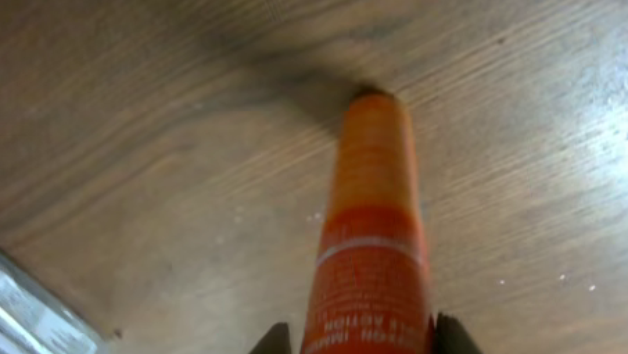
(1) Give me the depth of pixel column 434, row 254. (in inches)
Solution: Around 8 inches.
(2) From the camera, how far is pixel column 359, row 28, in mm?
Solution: The camera is 161 millimetres from pixel column 359, row 28.
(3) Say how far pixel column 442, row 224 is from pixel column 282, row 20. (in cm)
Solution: Just about 11 centimetres.
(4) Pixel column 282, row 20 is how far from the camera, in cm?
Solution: 16 centimetres from the camera.
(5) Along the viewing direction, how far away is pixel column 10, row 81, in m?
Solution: I'd estimate 0.19 metres.
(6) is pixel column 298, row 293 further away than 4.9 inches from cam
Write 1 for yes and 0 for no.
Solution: 1
